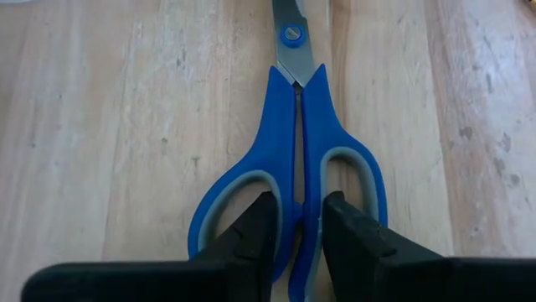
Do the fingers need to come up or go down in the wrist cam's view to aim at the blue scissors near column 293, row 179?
Up.

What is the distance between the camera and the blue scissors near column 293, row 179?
88 mm.

